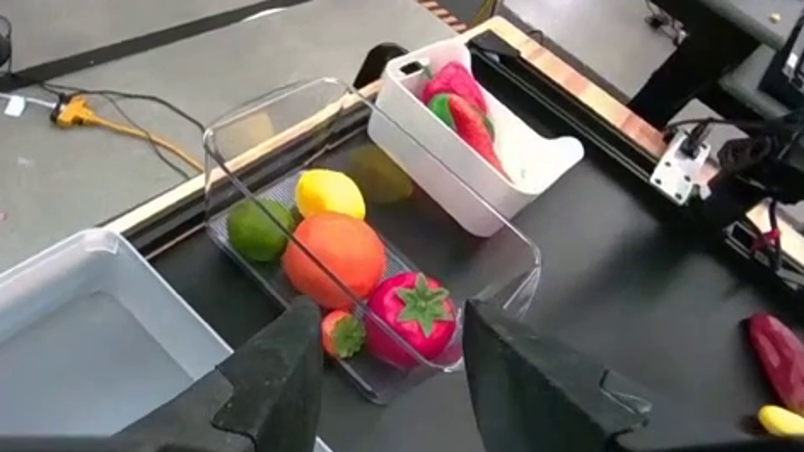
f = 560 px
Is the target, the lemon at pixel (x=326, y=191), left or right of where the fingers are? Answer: Left.
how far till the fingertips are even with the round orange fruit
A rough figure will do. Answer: 28cm.
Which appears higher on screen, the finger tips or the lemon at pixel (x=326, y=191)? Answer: The lemon at pixel (x=326, y=191).
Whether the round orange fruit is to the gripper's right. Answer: No.
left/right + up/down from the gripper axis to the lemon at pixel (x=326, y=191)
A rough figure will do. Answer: 3cm to the left and 8cm down.
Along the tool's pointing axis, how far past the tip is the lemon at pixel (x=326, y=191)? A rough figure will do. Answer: 35cm.
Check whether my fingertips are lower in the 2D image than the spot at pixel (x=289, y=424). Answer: No.
